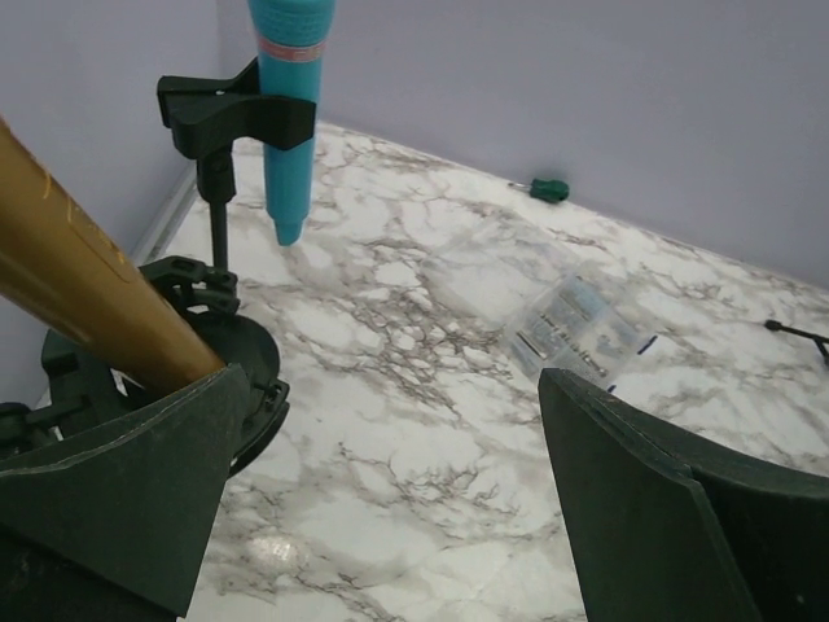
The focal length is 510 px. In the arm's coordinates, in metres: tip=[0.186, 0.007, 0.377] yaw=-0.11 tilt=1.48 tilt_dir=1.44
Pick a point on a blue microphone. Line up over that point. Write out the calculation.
Blue microphone: pixel (289, 175)
Spot straight below the gripper: (295, 568)
Offset right in the picture ≈ -0.051 m
Offset up in the picture ≈ 0.195 m
Picture right, in the arm's axes = (cos(yaw), sin(yaw)) = (cos(-0.11), sin(-0.11)) = (0.994, -0.110)
Picture up, in the arm's axes = (-sin(yaw), cos(yaw)) = (0.110, 0.994)
Move = offset right · picture right + offset up · picture up = -0.051 · (0.994, -0.110) + 0.195 · (0.110, 0.994) = (-0.029, 0.199) m
Target = tip + move = (0.186, 0.007) + (-0.029, 0.199) = (0.157, 0.206) m
Distance to move = √((-0.029)² + 0.199²) = 0.201 m
Lined up already (within 0.02 m)? 0.201 ≥ 0.02, so no
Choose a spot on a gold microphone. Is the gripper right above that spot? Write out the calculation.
Gold microphone: pixel (79, 306)
Spot straight below the gripper: (295, 568)
Offset right in the picture ≈ -0.097 m
Offset up in the picture ≈ 0.022 m
Picture right, in the arm's axes = (cos(yaw), sin(yaw)) = (cos(-0.11), sin(-0.11)) = (0.994, -0.110)
Picture up, in the arm's axes = (-sin(yaw), cos(yaw)) = (0.110, 0.994)
Move = offset right · picture right + offset up · picture up = -0.097 · (0.994, -0.110) + 0.022 · (0.110, 0.994) = (-0.094, 0.033) m
Target = tip + move = (0.186, 0.007) + (-0.094, 0.033) = (0.092, 0.040) m
Distance to move = √((-0.094)² + 0.033²) = 0.100 m
Lined up (within 0.02 m)? 0.100 ≥ 0.02, so no
